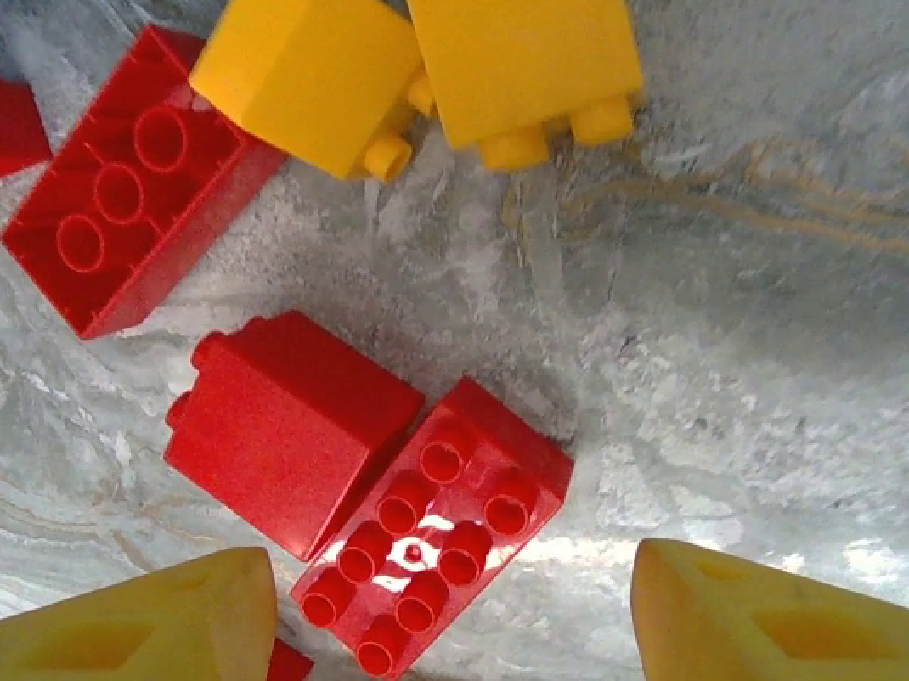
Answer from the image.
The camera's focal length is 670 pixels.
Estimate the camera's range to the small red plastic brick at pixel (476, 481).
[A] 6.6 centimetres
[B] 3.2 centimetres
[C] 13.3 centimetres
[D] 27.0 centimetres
C
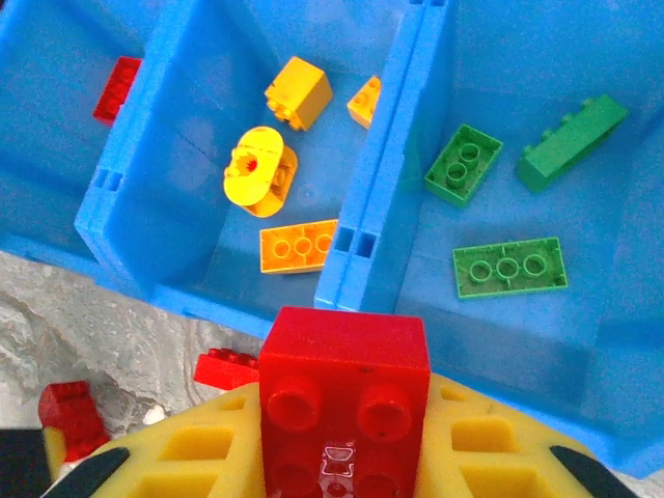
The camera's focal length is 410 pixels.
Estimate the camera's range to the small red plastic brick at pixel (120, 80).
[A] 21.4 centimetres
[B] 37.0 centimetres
B
